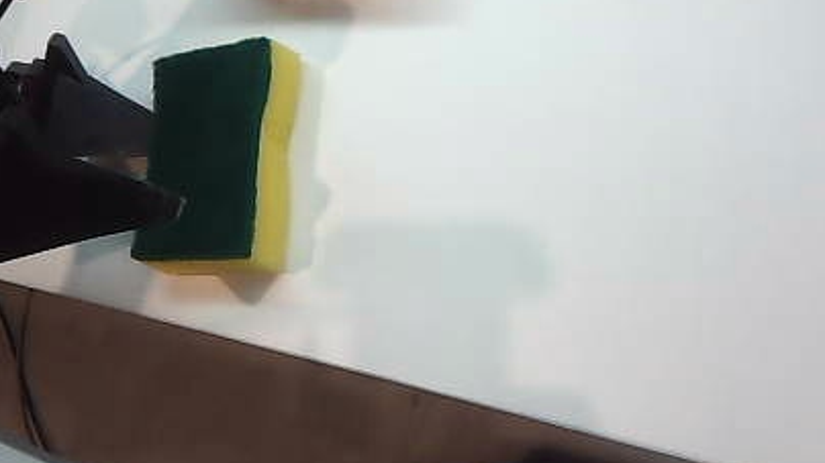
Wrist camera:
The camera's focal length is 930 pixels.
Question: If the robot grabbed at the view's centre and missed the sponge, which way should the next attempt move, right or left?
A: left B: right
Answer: A

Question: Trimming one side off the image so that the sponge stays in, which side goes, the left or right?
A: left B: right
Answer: B

